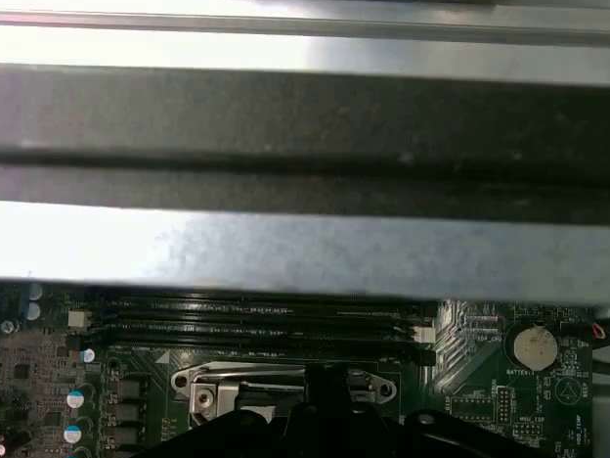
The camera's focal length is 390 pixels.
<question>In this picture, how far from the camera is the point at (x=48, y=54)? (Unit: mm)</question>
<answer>about 214 mm</answer>
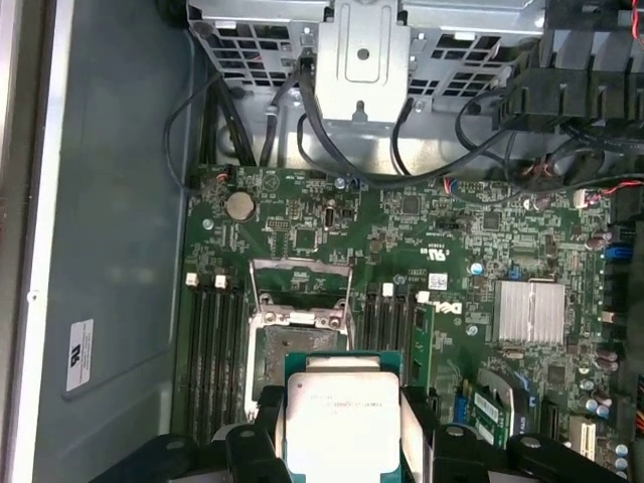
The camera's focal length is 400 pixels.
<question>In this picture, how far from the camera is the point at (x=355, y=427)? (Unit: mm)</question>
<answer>about 150 mm</answer>
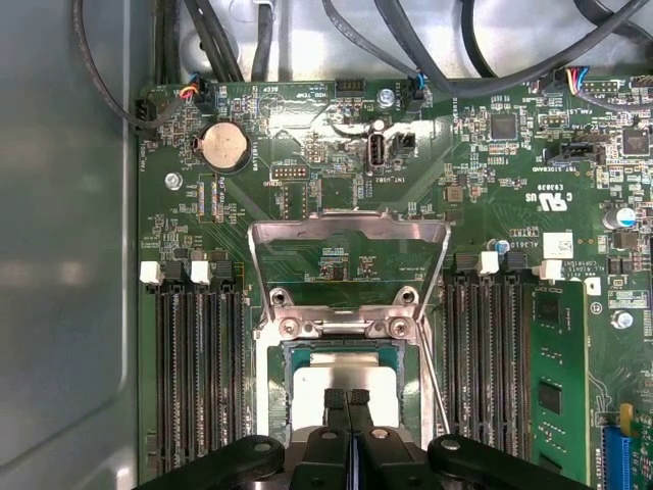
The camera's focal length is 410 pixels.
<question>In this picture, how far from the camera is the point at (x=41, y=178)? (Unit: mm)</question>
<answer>about 123 mm</answer>
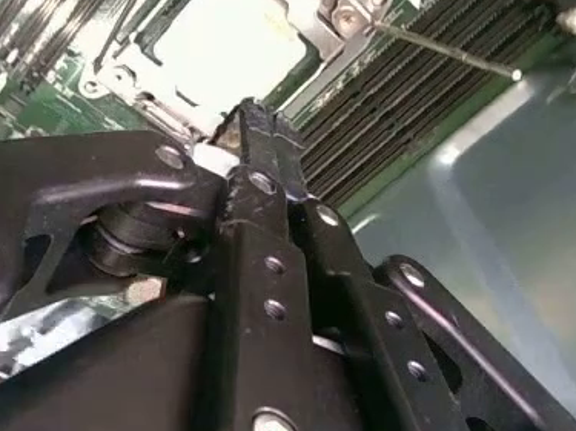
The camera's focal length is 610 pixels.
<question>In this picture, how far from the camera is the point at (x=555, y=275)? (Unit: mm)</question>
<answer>about 186 mm</answer>
